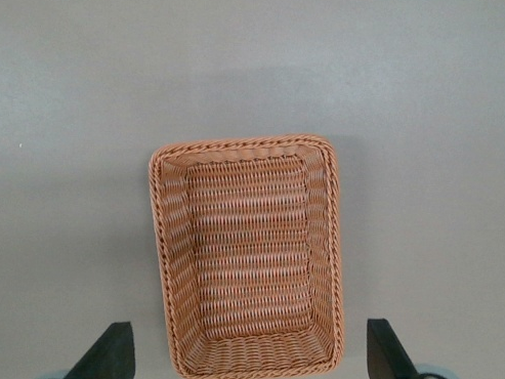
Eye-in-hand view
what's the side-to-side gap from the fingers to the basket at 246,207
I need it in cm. 3.0 left
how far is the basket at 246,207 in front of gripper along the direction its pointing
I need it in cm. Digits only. 41.1
